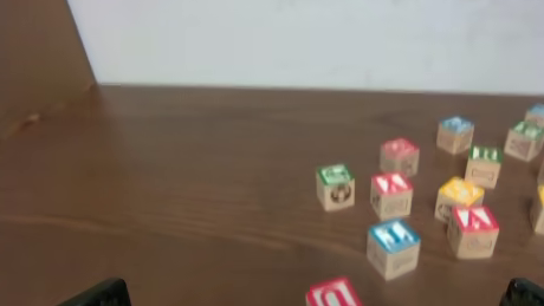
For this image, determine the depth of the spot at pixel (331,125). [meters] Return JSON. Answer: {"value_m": 0.511}
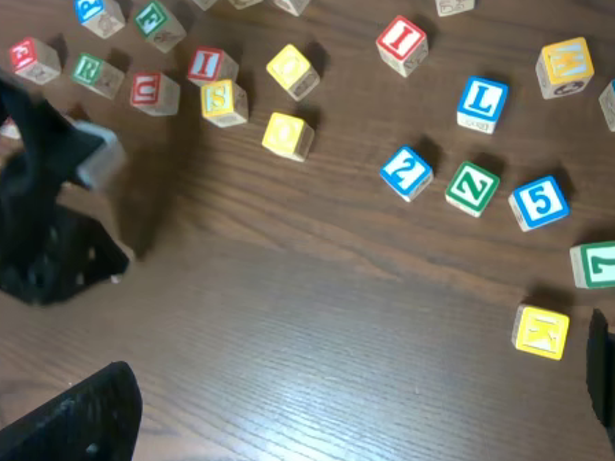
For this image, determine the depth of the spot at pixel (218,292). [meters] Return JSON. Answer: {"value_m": 0.408}
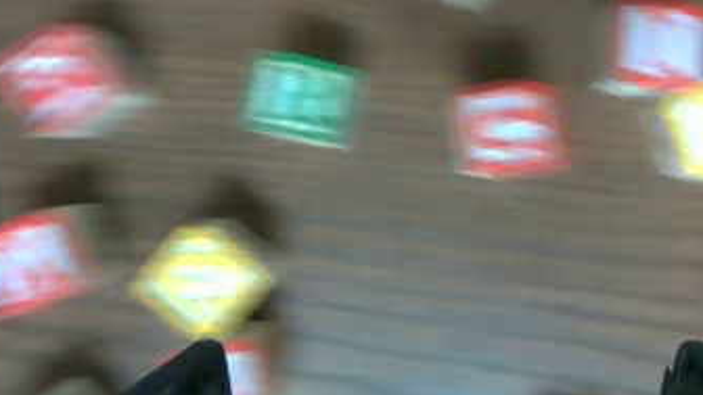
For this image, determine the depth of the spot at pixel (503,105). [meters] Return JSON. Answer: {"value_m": 0.229}
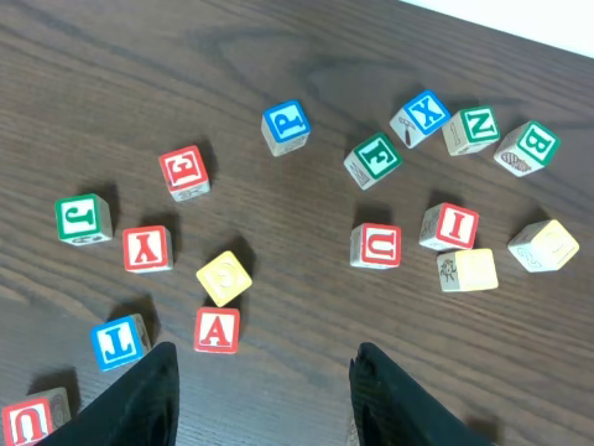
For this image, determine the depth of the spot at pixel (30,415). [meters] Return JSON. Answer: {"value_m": 0.248}
